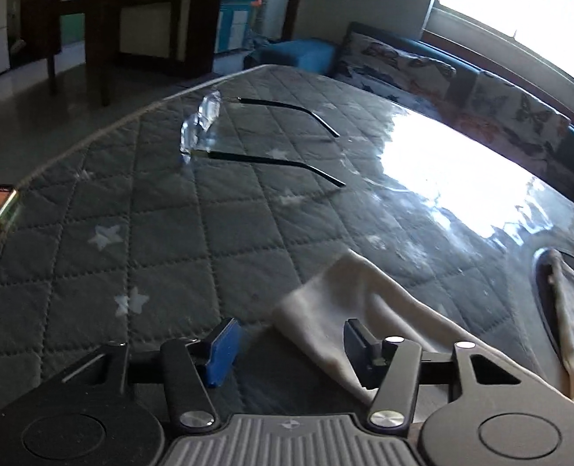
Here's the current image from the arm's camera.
Compute the depth of the point at [189, 262] in camera coordinates.
Answer:
In this image, the depth of the point at [189, 262] is roughly 20.8cm.
Estimate the distance from the camera to the point at [312, 163].
Answer:
Seen from the camera, the point at [312, 163] lies at a depth of 32.3cm.
From this vantage point, how far off is the point at [287, 164]?
Answer:
The z-distance from the camera to the point at [287, 164] is 31.1cm.
Estimate the distance that separates the point at [148, 132] and the point at [312, 163].
Answer:
A straight line from the point at [148, 132] to the point at [312, 163] would be 17.9cm long.
Can you measure the point at [189, 262] to the point at [287, 164]?
Answer:
The real-world distance between the point at [189, 262] and the point at [287, 164] is approximately 14.8cm.
closer to camera: the point at [313, 233] or the point at [385, 0]?
Answer:
The point at [313, 233] and the point at [385, 0] differ in depth, and the closer of them is the point at [313, 233].
If you measured from the camera, would the point at [63, 286] or the point at [148, 132] be closer?
Answer:
In the depth comparison of the point at [63, 286] and the point at [148, 132], the closer one is the point at [63, 286].
Estimate the true distance between the point at [63, 286] and the point at [313, 233].
Answer:
As the crow flies, the point at [63, 286] to the point at [313, 233] is 18.3cm.
